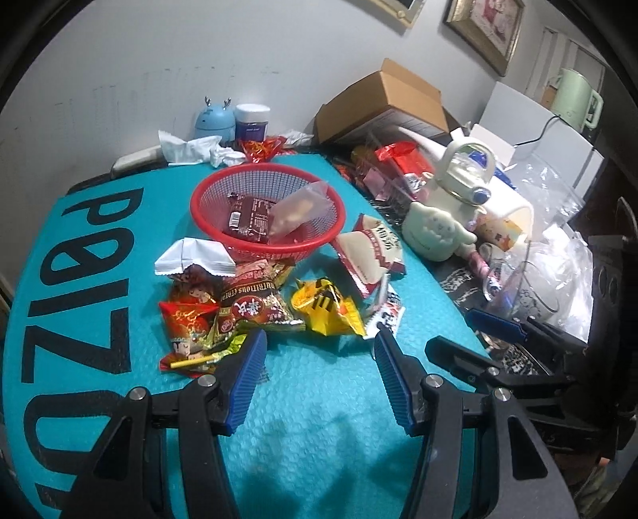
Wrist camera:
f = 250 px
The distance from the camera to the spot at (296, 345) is 8.7 inches.
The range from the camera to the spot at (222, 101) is 15.8 inches.
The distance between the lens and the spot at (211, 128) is 14.8 inches.
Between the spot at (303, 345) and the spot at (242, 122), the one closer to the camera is the spot at (303, 345).
